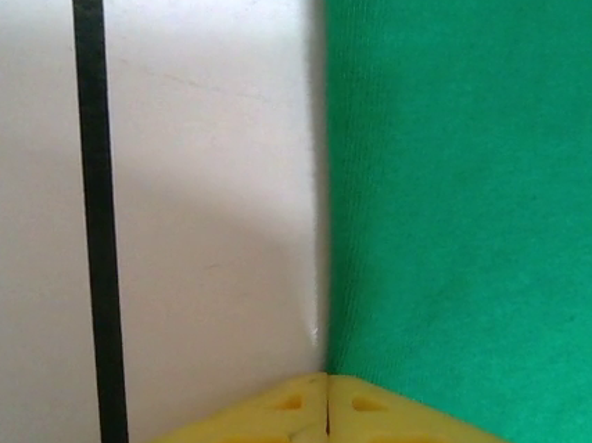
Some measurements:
Query: Find the distance between the spot at 269,277 and the spot at 551,438. Measure in centimeters. Answer in JSON.
Result: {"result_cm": 7.5}
Query: Quick one: depth of the spot at 551,438, in centimeters? Answer in JSON.
Result: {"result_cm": 11.6}
Query: How far is the spot at 347,291 from where the picture was taken, in centimeters? Answer in JSON.
Result: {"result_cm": 9.3}
